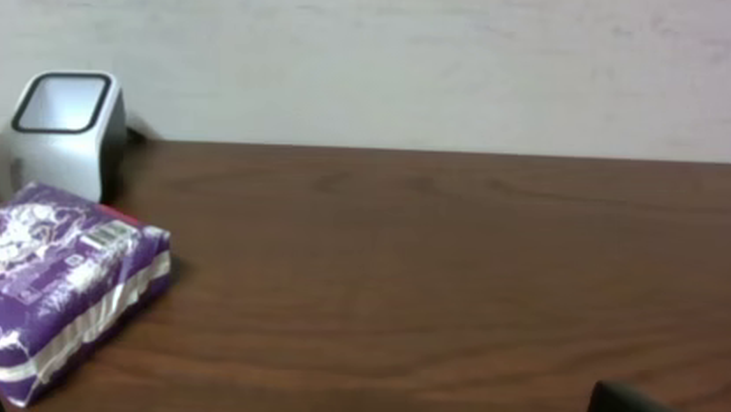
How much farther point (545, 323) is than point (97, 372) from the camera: 8.3 cm.
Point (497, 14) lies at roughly 56.4 cm from the camera.
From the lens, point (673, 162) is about 64.3 cm away.
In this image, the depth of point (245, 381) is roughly 31.1 cm.
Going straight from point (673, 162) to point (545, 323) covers 34.7 cm.
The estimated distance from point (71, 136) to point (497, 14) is 39.9 cm.
